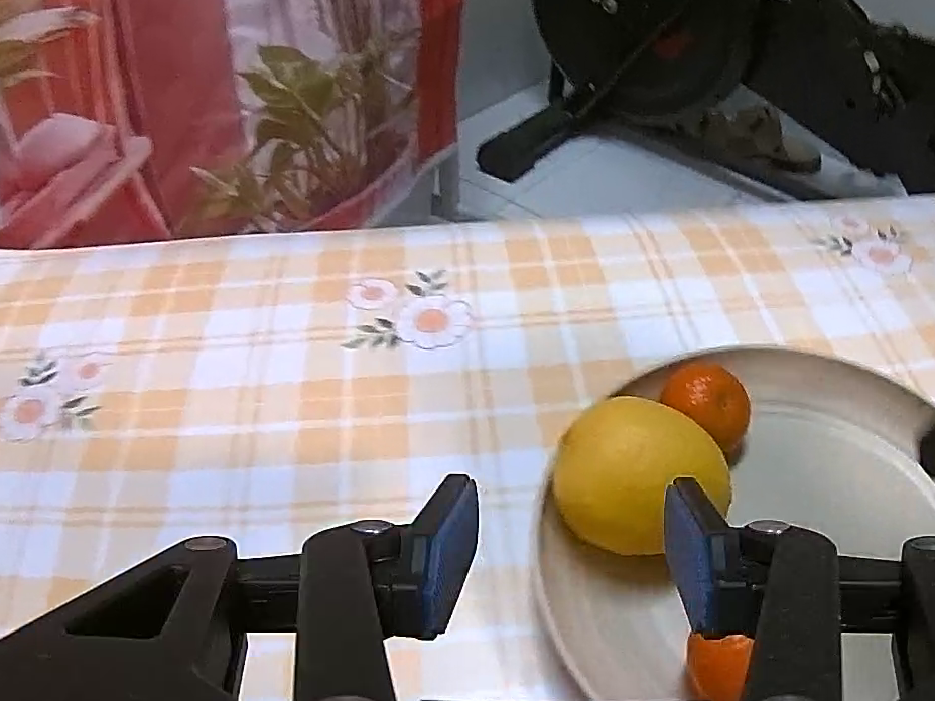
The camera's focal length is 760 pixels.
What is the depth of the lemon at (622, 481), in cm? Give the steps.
True size ≈ 5.7 cm
Opposite edges: (563, 516), (705, 433)
Size in the image = √((705 - 563)² + (516 - 433)²) = 164 px
Distance = focal length × true size / size in the image = 760 × 5.7 / 164 = 26.4 cm
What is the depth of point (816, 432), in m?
0.317
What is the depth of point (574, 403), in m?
0.335
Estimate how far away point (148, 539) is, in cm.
26.3
